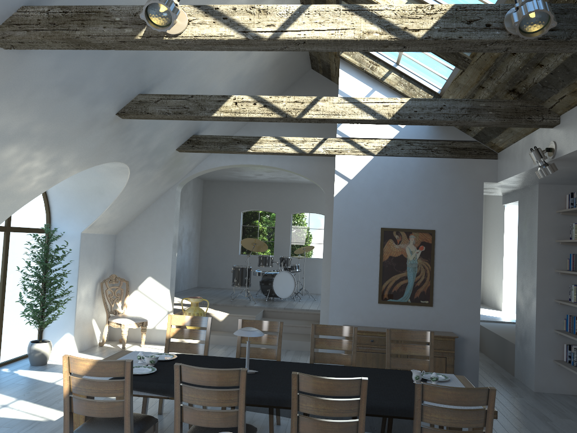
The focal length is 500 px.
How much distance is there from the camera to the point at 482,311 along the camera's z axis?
437 inches

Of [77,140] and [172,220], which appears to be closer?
[77,140]

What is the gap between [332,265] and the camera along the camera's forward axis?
700 cm

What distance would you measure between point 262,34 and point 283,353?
6.03 metres

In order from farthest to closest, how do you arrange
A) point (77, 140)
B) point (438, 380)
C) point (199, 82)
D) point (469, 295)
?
point (469, 295) → point (199, 82) → point (77, 140) → point (438, 380)

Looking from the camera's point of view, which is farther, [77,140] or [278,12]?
[77,140]

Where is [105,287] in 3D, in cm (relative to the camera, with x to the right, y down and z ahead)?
(-306, 118, 835)

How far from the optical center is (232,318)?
911 centimetres

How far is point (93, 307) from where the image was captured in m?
8.00

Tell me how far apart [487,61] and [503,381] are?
4610mm

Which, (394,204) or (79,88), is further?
(394,204)

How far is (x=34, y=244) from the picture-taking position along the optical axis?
285 inches

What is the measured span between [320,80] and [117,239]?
175 inches

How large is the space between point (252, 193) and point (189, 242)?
2.23 m

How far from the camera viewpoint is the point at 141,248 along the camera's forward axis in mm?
8618

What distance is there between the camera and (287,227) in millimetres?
13567

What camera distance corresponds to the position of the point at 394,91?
7051mm

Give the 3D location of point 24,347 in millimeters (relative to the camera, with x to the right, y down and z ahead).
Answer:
(-3759, 1857, 7115)

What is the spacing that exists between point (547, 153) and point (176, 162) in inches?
203

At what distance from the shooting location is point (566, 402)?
619 centimetres

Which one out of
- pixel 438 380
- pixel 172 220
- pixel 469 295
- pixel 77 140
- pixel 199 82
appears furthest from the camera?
pixel 172 220

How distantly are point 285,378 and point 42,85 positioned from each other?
10.3 feet

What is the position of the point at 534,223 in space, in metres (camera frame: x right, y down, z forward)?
(3.37, 0.10, 6.85)
